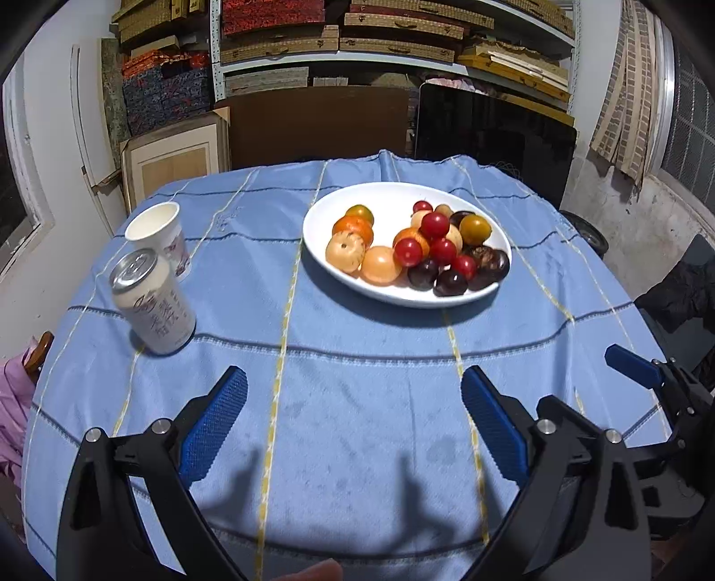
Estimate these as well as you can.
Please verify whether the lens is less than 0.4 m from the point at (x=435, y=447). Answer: yes
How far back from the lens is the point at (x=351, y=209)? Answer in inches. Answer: 13.0
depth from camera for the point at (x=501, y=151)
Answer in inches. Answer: 42.8
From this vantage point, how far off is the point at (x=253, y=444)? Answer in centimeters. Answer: 17.5
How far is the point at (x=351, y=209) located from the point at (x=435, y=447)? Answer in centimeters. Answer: 27.6
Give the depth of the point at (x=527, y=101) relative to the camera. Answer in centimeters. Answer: 93.1
